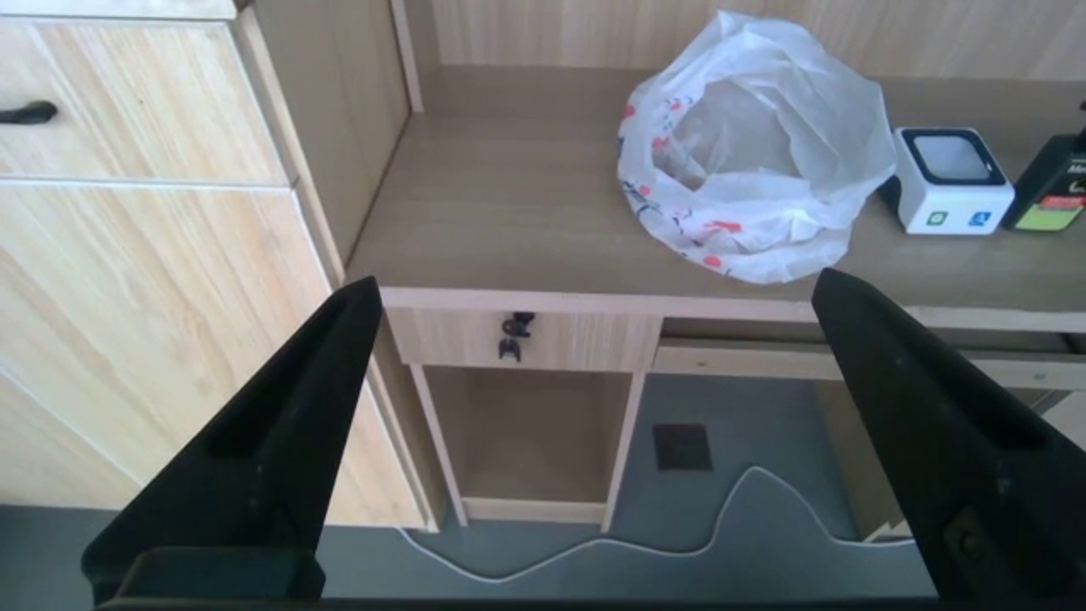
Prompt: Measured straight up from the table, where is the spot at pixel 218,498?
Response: Its height is 0.328m.

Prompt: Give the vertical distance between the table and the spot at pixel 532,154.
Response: It's 0.000m up.

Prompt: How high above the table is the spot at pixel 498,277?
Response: Its height is 0.000m.

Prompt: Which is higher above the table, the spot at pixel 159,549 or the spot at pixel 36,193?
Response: It's the spot at pixel 159,549.

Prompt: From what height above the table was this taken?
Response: The camera is at 0.401m.

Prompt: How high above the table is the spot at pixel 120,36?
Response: It's 0.224m up.

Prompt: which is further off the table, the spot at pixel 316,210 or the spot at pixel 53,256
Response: It's the spot at pixel 316,210.

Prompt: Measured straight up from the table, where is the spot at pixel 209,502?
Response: Its height is 0.328m.

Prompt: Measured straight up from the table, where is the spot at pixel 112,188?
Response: It's 0.101m up.

